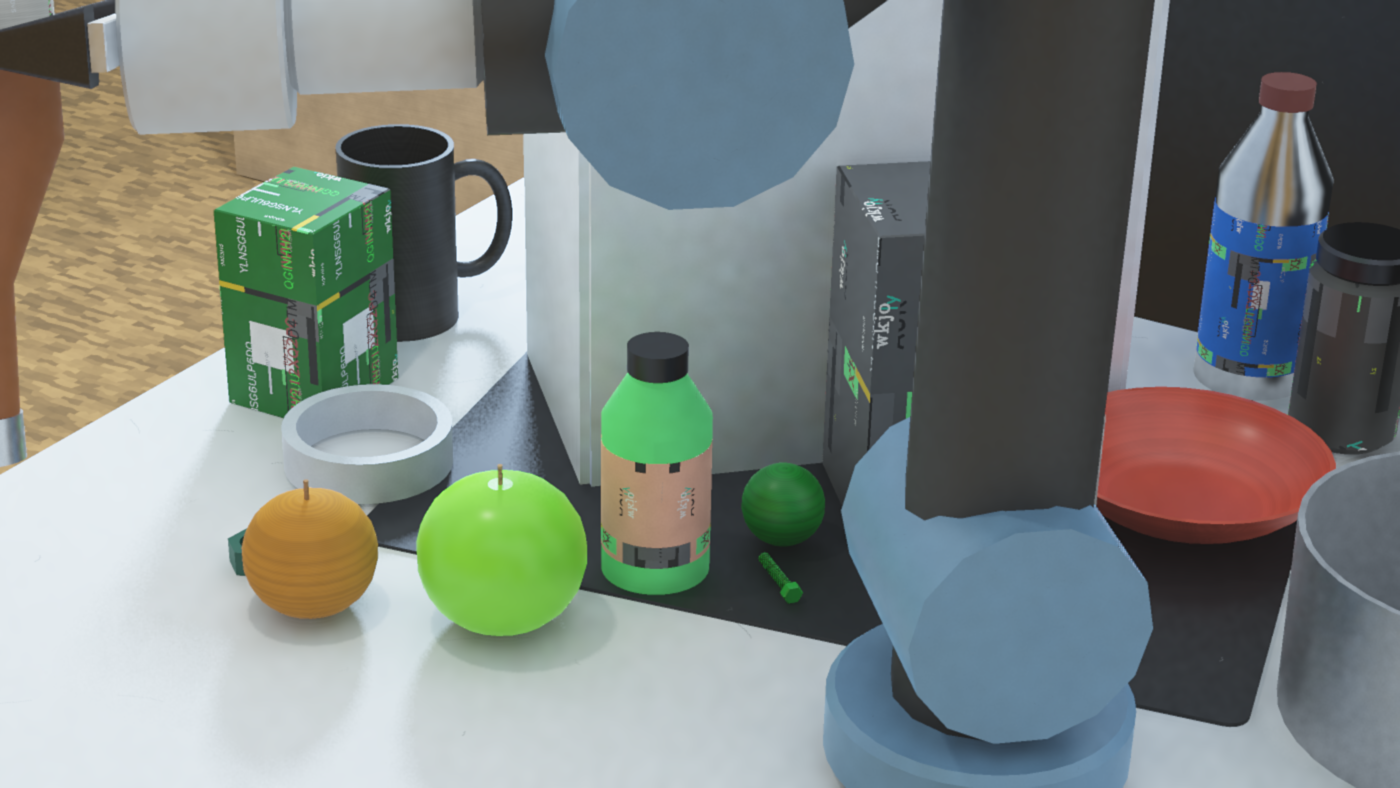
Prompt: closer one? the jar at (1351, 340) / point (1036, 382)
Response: point (1036, 382)

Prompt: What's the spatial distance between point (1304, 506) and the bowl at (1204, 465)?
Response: about 21.5 centimetres

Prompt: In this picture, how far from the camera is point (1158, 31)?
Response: about 124.2 centimetres

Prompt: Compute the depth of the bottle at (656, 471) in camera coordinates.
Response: about 115.8 centimetres

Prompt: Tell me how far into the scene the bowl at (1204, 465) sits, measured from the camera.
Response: about 130.9 centimetres

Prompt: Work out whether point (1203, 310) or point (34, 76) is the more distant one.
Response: point (1203, 310)

